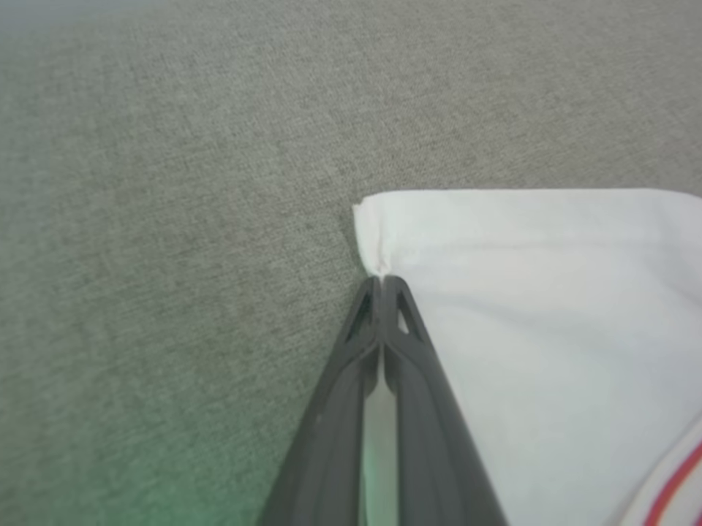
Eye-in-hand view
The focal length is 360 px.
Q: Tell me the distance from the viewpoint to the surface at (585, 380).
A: approx. 9.7cm
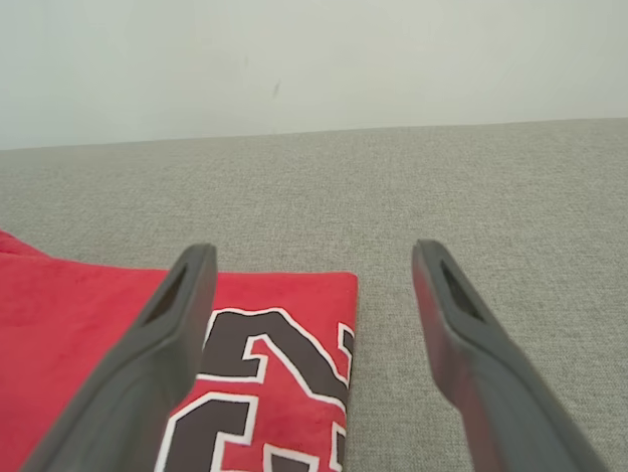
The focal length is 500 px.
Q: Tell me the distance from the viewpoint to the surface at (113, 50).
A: approx. 61.7cm
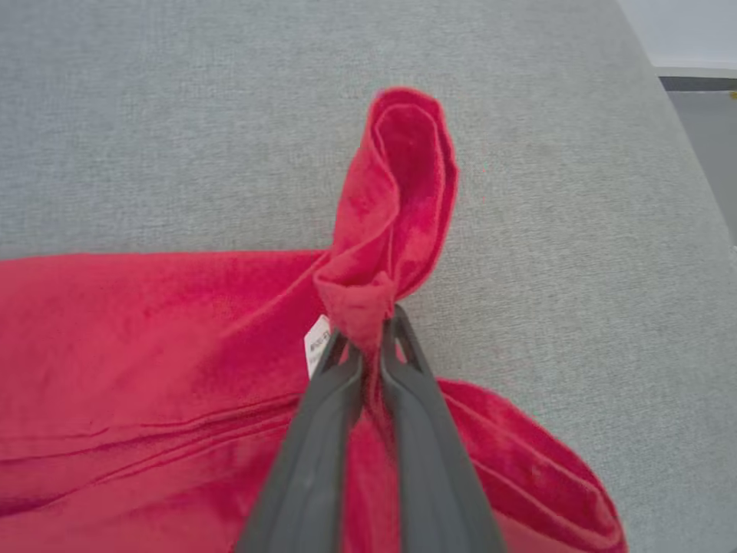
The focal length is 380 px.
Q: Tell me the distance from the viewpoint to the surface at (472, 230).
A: approx. 20.0cm
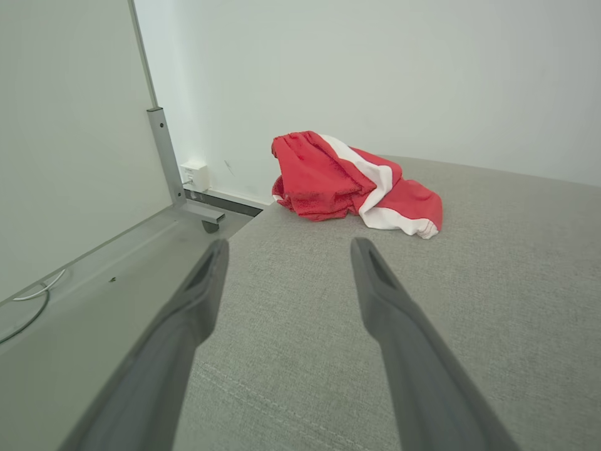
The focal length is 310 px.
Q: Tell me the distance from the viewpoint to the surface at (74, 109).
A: approx. 68.3cm
